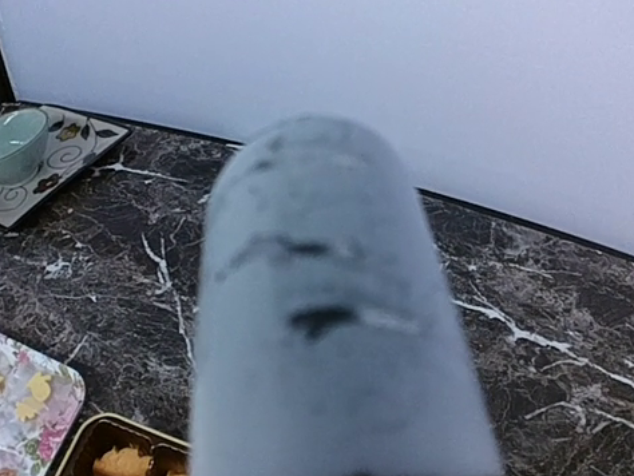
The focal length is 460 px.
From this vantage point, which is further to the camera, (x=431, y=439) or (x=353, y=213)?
(x=353, y=213)

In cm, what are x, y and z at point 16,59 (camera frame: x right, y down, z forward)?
(-50.9, -30.7, 62.4)

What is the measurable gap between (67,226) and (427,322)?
0.458 metres

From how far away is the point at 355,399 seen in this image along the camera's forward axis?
6.7 cm

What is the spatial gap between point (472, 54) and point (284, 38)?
198 millimetres

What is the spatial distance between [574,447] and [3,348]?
0.476 metres

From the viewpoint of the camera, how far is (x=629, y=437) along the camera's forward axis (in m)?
0.291

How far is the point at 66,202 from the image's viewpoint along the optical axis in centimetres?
46.6

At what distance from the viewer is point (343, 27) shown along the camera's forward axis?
0.431 metres

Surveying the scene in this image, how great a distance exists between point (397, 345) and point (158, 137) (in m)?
0.550

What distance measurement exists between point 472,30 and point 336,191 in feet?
1.225

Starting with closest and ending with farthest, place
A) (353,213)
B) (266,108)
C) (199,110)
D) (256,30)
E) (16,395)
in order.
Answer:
(353,213) → (16,395) → (256,30) → (266,108) → (199,110)

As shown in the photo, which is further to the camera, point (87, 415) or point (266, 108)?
point (266, 108)

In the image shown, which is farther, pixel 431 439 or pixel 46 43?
pixel 46 43

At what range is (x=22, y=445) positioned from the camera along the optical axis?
0.881ft

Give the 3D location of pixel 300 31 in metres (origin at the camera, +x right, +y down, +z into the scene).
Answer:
(-0.018, -0.218, 0.451)

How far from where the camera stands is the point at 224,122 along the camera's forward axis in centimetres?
56.5

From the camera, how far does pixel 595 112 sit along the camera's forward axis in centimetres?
38.5

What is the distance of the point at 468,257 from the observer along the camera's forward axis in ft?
1.409

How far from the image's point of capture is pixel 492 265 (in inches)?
16.62

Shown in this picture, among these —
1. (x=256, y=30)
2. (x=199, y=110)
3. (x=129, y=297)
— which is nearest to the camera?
(x=129, y=297)

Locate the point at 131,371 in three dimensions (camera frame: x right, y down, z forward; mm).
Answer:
(-145, 103, 329)

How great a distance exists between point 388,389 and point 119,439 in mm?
243
